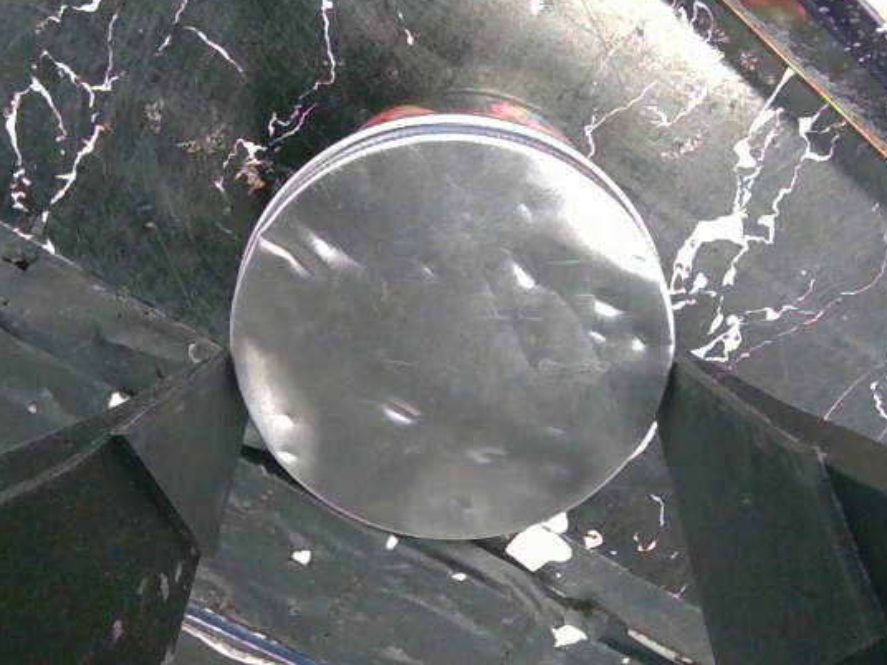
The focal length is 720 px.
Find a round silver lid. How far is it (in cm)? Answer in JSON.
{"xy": [452, 321], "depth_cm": 13.0}
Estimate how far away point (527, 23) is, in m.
0.177
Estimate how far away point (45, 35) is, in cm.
17.6
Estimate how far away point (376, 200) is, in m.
0.123
